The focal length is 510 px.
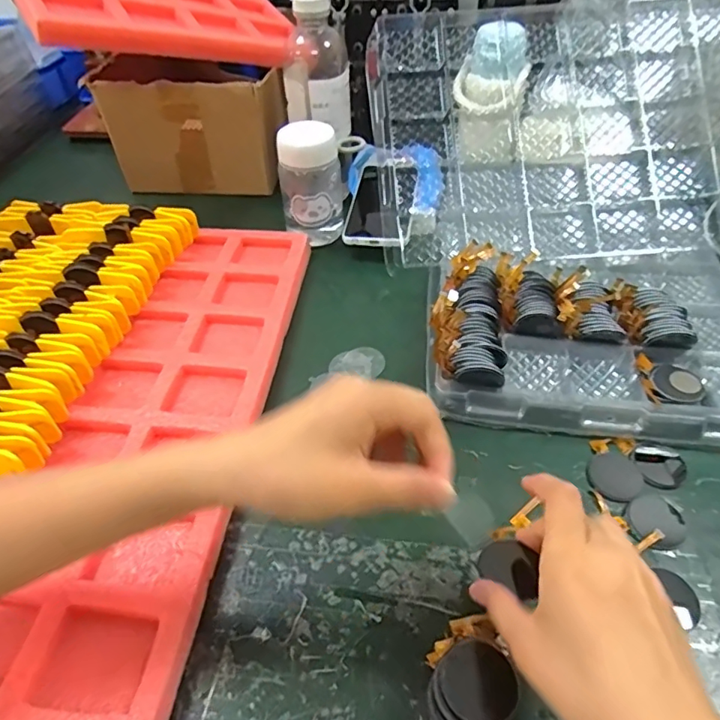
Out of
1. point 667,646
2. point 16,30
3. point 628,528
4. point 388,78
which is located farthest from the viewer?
point 16,30

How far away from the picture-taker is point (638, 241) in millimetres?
554

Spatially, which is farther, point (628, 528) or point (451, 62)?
point (451, 62)

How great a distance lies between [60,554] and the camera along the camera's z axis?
0.258 m

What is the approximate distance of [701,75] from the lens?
57.9 centimetres

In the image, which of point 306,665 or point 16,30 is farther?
point 16,30

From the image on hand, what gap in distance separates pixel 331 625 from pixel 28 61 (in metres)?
0.983

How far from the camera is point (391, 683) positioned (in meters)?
0.318

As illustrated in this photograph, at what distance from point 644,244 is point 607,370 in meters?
0.171

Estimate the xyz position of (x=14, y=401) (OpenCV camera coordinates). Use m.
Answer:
(-0.266, 0.032, 0.395)

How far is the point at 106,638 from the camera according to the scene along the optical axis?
12.86 inches

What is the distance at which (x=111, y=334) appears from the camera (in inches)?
18.56

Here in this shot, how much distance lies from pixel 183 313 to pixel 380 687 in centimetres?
37.6

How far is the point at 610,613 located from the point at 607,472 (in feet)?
0.684

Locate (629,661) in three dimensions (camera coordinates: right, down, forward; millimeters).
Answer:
(113, 126, 214)

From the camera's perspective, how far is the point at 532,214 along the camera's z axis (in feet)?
1.841

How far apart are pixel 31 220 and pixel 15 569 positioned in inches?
18.12

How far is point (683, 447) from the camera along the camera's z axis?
42.8 centimetres

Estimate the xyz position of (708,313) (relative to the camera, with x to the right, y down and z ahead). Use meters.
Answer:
(0.354, -0.047, 0.520)

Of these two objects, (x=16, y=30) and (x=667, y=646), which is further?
(x=16, y=30)

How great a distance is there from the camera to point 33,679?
0.296 meters

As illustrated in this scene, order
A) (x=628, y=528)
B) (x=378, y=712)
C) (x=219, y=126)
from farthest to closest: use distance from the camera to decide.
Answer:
(x=219, y=126) → (x=628, y=528) → (x=378, y=712)

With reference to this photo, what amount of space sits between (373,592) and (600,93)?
58.6 cm
